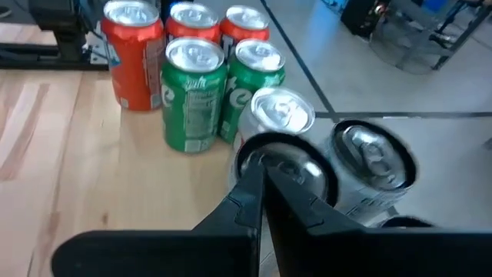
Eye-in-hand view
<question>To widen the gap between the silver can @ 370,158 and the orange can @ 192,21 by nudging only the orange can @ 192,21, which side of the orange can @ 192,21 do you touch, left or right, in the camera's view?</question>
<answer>right</answer>
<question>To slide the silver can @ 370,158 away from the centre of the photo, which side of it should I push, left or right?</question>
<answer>left</answer>
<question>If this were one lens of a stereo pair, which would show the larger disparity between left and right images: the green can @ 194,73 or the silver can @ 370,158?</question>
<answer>the silver can</answer>
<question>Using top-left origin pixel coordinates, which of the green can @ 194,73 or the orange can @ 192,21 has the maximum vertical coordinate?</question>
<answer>the green can</answer>
